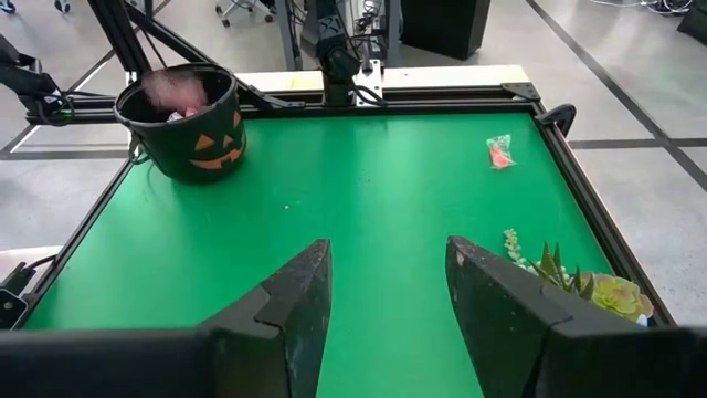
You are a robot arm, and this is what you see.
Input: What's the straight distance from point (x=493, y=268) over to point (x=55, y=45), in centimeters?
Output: Looks like 396 cm.
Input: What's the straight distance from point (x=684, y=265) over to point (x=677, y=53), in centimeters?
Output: Looks like 194 cm.
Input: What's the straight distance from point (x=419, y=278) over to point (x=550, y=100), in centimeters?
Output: Looks like 216 cm.
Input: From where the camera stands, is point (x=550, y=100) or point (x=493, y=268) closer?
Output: It's point (x=493, y=268).
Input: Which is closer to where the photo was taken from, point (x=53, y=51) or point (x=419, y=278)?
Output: Point (x=419, y=278) is closer.
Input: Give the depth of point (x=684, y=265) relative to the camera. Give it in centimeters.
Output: 135 cm or so.
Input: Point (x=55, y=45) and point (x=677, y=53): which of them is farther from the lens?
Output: It's point (x=55, y=45).
